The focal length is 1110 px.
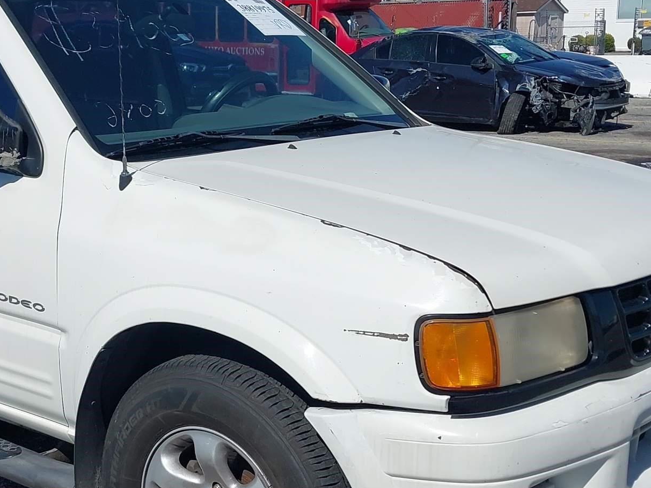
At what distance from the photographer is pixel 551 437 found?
103 inches

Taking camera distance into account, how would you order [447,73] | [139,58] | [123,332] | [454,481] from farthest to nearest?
[447,73] > [139,58] > [123,332] > [454,481]

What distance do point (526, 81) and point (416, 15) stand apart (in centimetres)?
2946

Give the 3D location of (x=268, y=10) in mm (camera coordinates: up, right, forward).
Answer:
(924, -230, 4477)

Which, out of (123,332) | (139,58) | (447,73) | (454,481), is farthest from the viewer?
(447,73)

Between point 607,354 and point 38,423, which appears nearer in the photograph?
point 607,354

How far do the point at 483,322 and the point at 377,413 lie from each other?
0.32m

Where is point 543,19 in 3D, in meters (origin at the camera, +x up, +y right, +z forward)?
(7.38, 7.10, 38.41)

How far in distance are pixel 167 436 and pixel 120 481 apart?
247 mm

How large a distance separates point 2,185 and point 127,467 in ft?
3.08

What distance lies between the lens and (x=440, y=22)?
4307 cm

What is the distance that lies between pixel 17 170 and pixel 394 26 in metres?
43.0

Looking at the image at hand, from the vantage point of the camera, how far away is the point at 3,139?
124 inches

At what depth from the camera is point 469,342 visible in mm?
2584

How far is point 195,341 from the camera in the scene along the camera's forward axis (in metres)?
3.06

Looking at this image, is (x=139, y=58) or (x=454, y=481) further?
(x=139, y=58)

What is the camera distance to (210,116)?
3.72 metres

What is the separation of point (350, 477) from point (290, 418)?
20cm

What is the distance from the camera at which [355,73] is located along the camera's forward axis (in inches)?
180

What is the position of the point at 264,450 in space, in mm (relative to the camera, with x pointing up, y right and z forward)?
(-508, -150, 2715)

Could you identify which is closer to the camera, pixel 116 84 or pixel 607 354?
pixel 607 354

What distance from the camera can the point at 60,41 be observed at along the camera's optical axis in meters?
3.47

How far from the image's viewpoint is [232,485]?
9.47 feet
